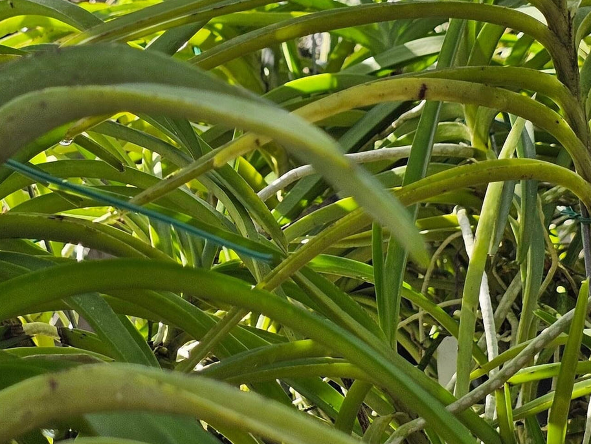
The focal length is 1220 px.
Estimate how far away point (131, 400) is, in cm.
46.6
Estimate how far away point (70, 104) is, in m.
0.463
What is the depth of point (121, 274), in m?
0.577
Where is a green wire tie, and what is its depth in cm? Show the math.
Position in the image: (133, 208)
Edges: (6, 161), (272, 258)
Size in pixels = √((272 − 6)² + (258 − 161)²) = 283 px
True size ≈ 13.0 cm
Distance = focal length × true size ÷ size in pixels = 1220 × 13.0 ÷ 283 = 56.0 cm
